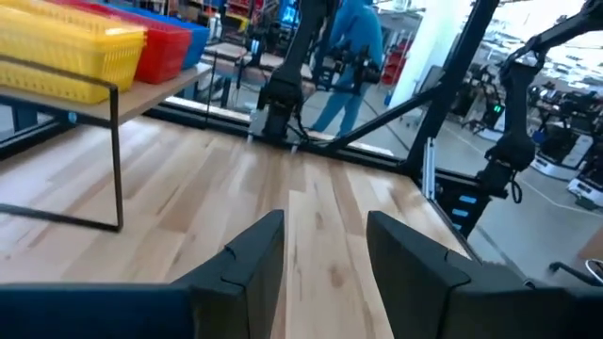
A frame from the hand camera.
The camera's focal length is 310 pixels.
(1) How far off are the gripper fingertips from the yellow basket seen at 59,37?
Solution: about 30.1 cm
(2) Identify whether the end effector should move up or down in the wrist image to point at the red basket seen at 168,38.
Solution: up
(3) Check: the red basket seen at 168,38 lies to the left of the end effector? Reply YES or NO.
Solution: YES
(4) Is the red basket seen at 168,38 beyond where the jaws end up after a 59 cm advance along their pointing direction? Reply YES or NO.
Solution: NO
